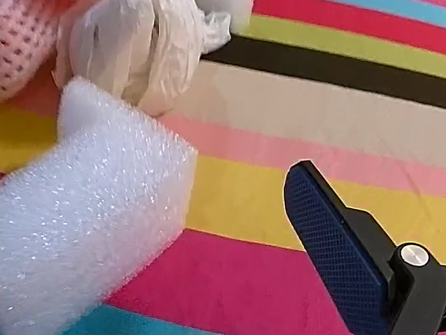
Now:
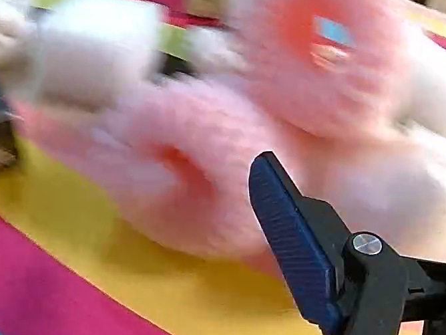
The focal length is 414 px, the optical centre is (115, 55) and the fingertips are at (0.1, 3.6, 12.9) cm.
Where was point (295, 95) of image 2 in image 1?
out of view
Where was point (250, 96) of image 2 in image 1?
out of view
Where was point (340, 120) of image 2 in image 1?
out of view
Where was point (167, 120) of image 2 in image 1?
out of view
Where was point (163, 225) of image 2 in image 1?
out of view
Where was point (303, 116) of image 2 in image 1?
out of view
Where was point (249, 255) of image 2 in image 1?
[15, 92]
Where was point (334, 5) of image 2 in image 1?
out of view
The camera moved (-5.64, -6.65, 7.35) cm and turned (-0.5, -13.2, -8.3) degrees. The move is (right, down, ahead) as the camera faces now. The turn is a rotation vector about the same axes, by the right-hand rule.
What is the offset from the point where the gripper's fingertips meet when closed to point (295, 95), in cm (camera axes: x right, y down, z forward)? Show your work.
Same point in image 1: out of view, so can't triangulate
Estimated depth: about 14.6 cm
Right of the camera: about 6.8 cm
Down from the camera: about 1.5 cm
Offset = (right, down, depth) - fingertips = (6.8, 1.5, 14.6) - (0.1, 3.6, 12.9) = (6.7, -2.1, 1.7) cm
Between the fingers? no
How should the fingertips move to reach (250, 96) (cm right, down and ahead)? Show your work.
Same point in image 1: out of view, so can't triangulate
Estimated depth: about 15.8 cm
Right of the camera: about 5.4 cm
Down from the camera: about 1.6 cm
Offset = (right, down, depth) - fingertips = (5.4, 1.6, 15.8) - (0.1, 3.6, 12.9) = (5.3, -2.0, 2.9) cm
Between the fingers? no
